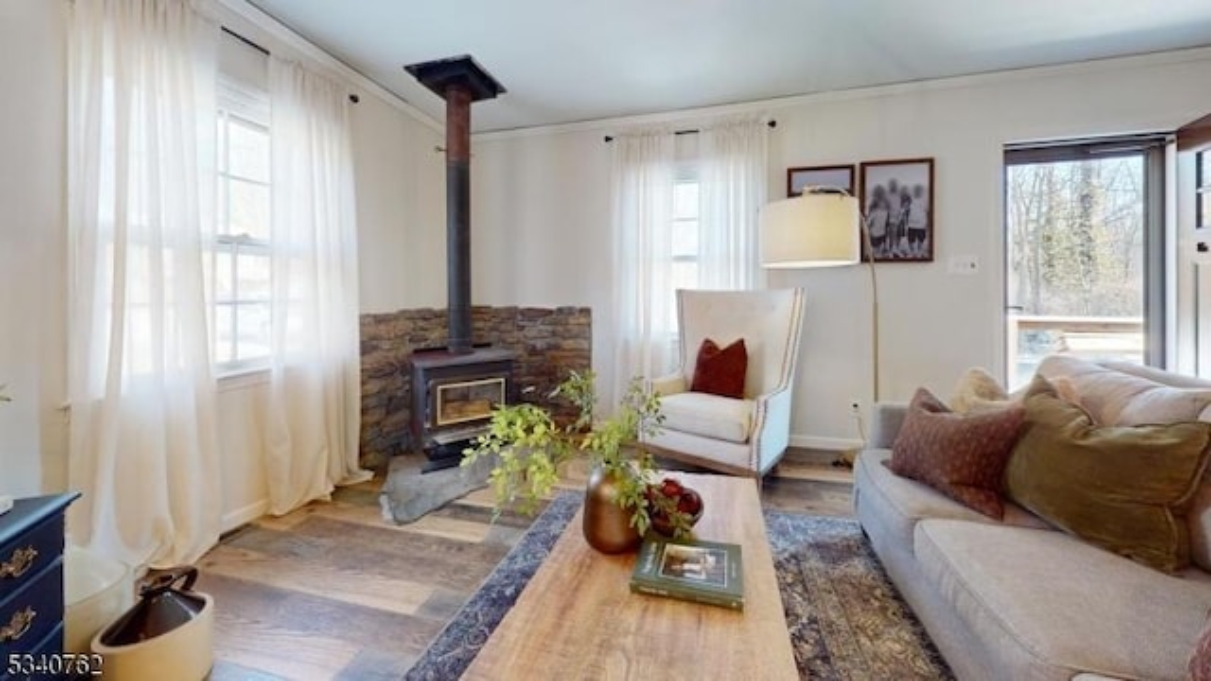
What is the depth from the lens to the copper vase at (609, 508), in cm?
133.5
